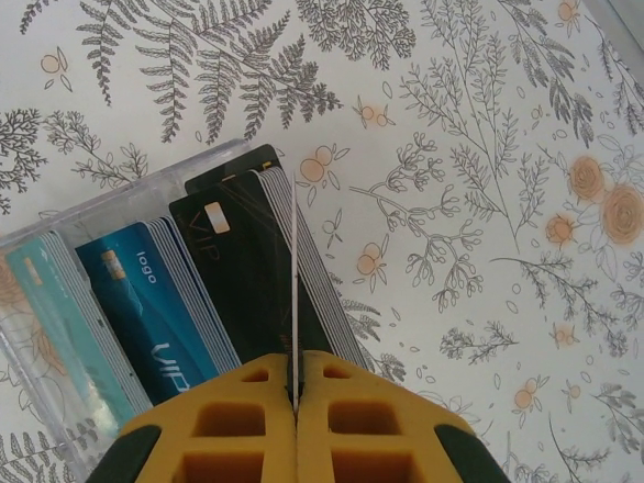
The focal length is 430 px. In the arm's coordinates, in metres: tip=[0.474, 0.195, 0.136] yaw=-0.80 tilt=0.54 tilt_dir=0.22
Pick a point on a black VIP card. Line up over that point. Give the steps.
Black VIP card: at (234, 242)
Going straight down, the gripper lands at: (243, 315)
Gap right in the picture: about -0.004 m
Gap up in the picture: about 0.026 m
Picture right, in the arm's axes = (cos(yaw), sin(yaw)) = (cos(-0.80), sin(-0.80)) = (0.697, -0.717)
Picture up, in the arm's axes = (-sin(yaw), cos(yaw)) = (0.717, 0.697)
Move = gap right * picture right + gap up * picture up = -0.004 * (0.697, -0.717) + 0.026 * (0.717, 0.697) = (0.016, 0.021) m
New position = tip + move = (0.474, 0.195) + (0.016, 0.021) = (0.490, 0.216) m
Length of the move = sqrt(0.016^2 + 0.021^2) = 0.026 m
Lined up to begin with (within 0.02 m)? 0.026 >= 0.02, so no
